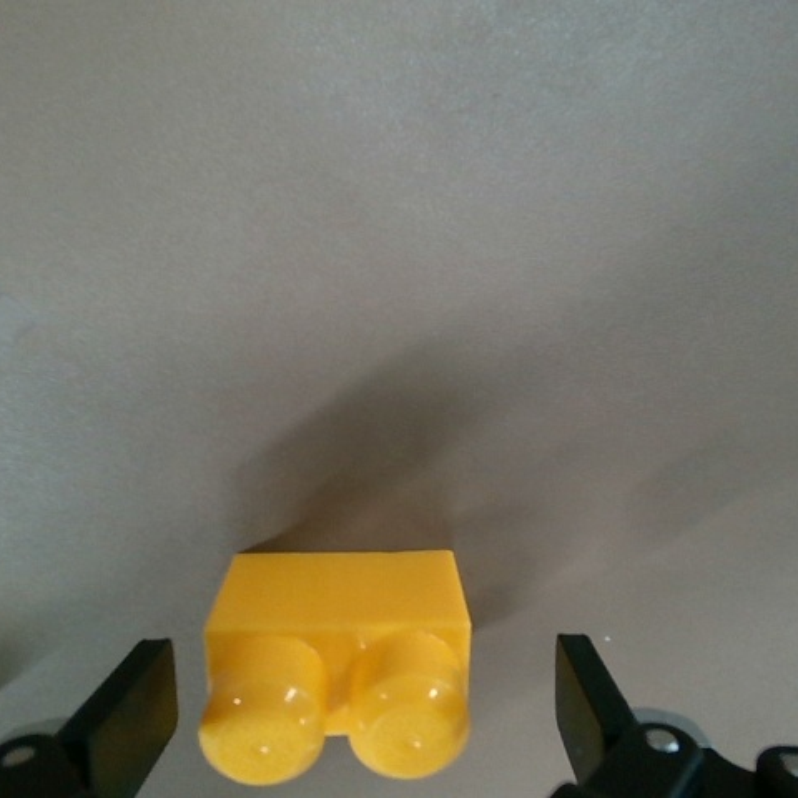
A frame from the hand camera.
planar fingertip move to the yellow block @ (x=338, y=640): 0.3 in left; 0.3 in up
